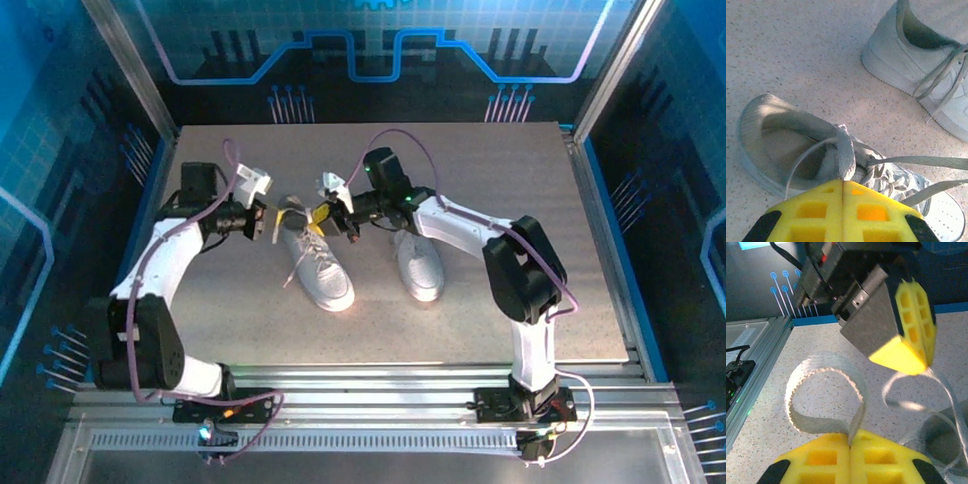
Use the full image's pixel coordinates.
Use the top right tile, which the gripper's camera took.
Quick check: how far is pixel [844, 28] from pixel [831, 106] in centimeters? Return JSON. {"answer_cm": 17.5}
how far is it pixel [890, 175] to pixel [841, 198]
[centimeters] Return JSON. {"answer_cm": 11.3}
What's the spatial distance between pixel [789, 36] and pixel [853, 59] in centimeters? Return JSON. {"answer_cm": 11.6}
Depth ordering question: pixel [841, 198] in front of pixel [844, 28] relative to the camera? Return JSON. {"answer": true}
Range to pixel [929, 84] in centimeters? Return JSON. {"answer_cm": 30.7}
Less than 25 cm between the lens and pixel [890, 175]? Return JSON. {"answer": true}
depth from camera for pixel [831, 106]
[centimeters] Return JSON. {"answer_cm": 29.9}
